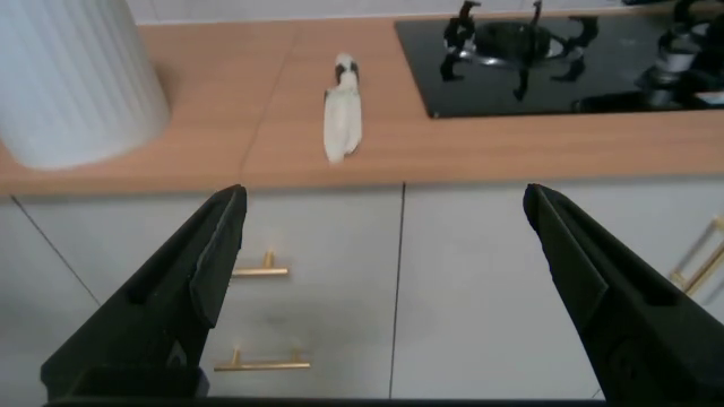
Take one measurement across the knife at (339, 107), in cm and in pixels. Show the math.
Physical size ≈ 4.2 cm
Opposite edges: (324, 107), (361, 107)
Apparent size = 361 − 324 = 37 px
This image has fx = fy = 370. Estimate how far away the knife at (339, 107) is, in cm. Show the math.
Depth = focal length × physical size / apparent size = 370 × 4.2 / 37 = 42.0 cm
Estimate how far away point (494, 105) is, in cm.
43.9
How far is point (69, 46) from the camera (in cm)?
30.0
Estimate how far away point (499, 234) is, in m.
0.43
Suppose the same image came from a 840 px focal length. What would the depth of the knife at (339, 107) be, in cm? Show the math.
Depth = focal length × physical size / apparent size = 840 × 4.2 / 37 = 95.4 cm
